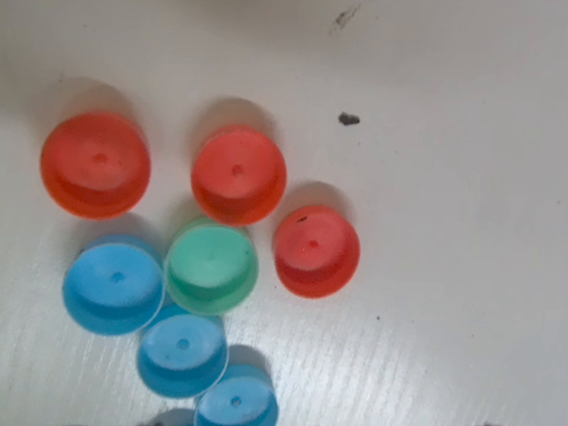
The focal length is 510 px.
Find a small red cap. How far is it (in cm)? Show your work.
Position in the image: (238, 175)
Edges: (217, 221), (261, 133)
Apparent size = √((261 − 217)² + (221 − 133)²) = 98 px
Physical size ≈ 2.7 cm
Distance = focal length × physical size / apparent size = 510 × 2.7 / 98 = 14.1 cm
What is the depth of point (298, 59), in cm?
14.3
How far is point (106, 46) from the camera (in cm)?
13.0
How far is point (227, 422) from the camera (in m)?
0.165
